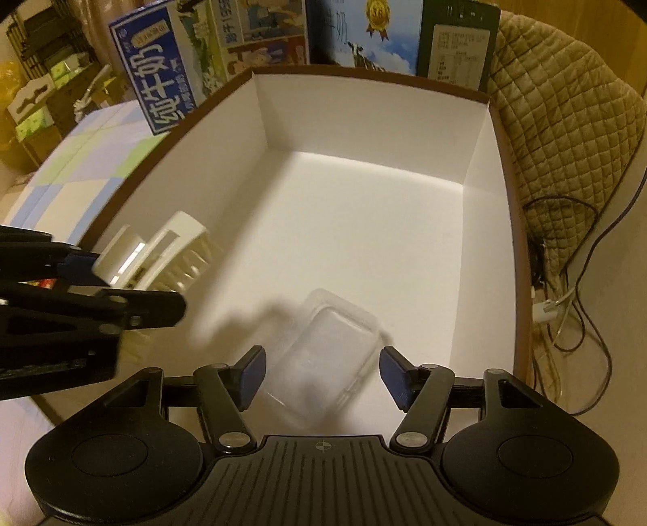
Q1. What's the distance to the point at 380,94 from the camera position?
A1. I'd estimate 0.251 m.

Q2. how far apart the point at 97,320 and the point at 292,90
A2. Around 0.288 m, point to point.

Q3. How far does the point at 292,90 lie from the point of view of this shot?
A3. About 0.272 m from the camera.

